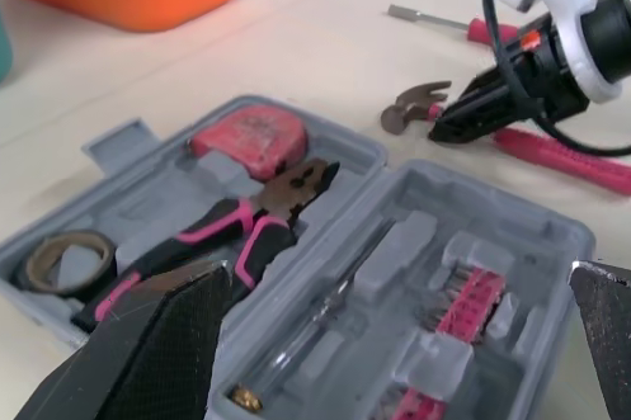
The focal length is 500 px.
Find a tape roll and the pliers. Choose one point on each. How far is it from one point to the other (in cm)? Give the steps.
Tape roll: at (33, 277), depth ≈ 23.4 cm
Pliers: at (265, 215), depth ≈ 27.1 cm
Gap across the image ≈ 10.9 cm
Depth gap = 27.1 - 23.4 = 3.7 cm
Straight-line distance = √(gap across the image² + depth gap²) = √(10.9² + 3.7²) = 11.5 cm
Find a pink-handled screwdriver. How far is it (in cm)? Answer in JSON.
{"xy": [476, 37], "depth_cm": 48.5}
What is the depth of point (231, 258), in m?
0.254
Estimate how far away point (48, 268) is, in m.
0.241
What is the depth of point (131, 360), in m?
0.063
